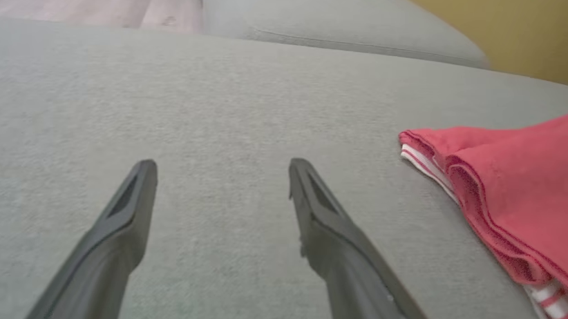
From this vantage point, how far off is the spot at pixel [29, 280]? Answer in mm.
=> It's roughly 135 millimetres from the lens.
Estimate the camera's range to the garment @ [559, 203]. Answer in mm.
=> Depth: 243 millimetres.
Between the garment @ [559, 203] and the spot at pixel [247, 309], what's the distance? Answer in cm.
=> roughly 21.2 centimetres
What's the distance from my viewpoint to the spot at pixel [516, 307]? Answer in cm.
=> The camera is 20.5 centimetres from the spot at pixel [516, 307].
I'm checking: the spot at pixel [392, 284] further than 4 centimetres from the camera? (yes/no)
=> yes
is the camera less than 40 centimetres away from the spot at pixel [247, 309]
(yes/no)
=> yes
